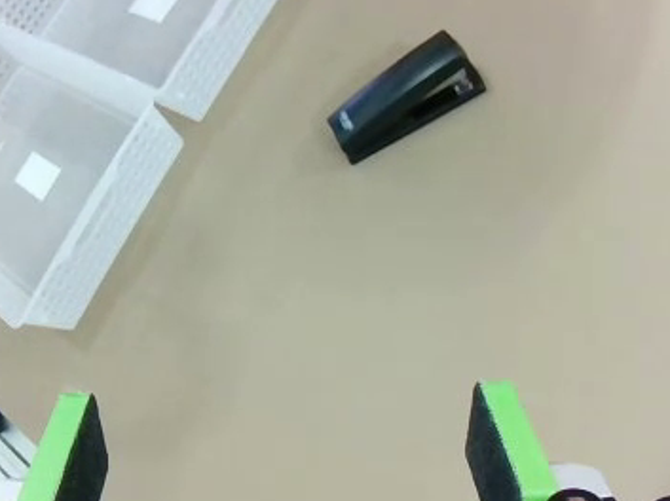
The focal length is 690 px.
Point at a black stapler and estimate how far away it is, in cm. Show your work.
Pixel: (433, 80)
Opposite edges: (335, 132), (467, 58)
Size in the image = sqrt((467 - 335)^2 + (132 - 58)^2) = 151 px
True size: about 11.0 cm
Distance = focal length * true size / size in the image = 690 * 11.0 / 151 = 50.3 cm
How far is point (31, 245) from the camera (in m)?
0.626
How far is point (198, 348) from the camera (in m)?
0.525
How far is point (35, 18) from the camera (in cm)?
71.1
